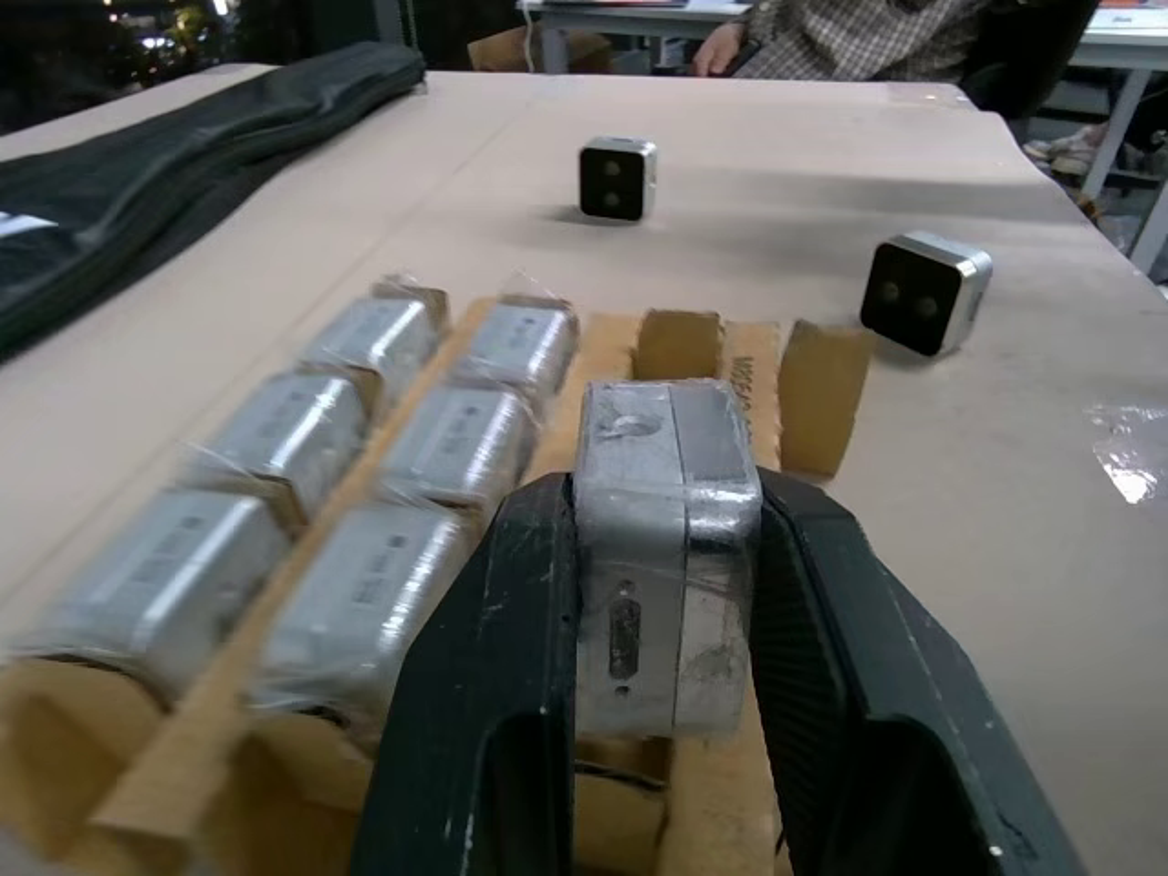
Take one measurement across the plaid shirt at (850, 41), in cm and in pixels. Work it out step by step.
Real size ≈ 30.7 cm
Edge pixels: (752, 41), (973, 41)
Apparent size = 973 − 752 = 221 px
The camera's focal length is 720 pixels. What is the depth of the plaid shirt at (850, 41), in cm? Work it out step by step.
Distance from the camera = focal length × real size / apparent size = 720 × 30.7 / 221 = 100.0 cm
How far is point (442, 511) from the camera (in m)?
0.143
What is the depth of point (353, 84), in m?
0.575
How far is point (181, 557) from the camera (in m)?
0.137
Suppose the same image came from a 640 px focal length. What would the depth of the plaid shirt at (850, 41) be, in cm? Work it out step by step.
Distance from the camera = focal length × real size / apparent size = 640 × 30.7 / 221 = 88.9 cm
